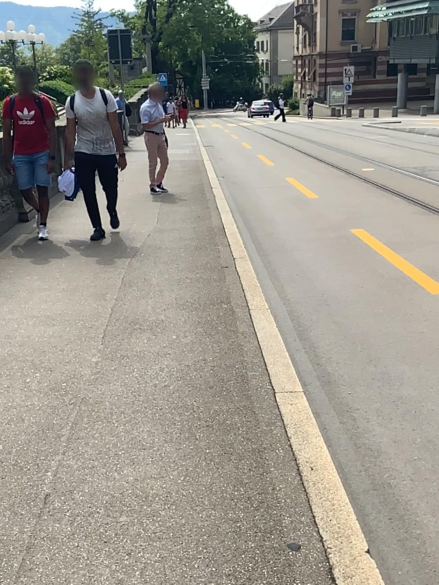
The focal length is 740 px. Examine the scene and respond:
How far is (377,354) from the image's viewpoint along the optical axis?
4.51 meters

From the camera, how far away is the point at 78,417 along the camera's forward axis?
11.2 feet

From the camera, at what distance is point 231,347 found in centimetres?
447

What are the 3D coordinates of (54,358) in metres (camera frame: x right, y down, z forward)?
(-0.95, 0.38, 4.19)

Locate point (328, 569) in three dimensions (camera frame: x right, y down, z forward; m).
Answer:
(0.35, 0.89, 2.32)

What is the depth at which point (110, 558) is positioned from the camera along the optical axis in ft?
7.74

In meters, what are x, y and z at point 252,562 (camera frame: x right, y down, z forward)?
(0.11, 0.88, 2.35)

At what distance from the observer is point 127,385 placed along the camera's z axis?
3.81 metres

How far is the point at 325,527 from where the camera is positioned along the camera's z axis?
2.54 meters

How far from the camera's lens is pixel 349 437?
3.48 m

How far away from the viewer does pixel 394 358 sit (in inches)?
175

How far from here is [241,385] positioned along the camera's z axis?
3.86 meters
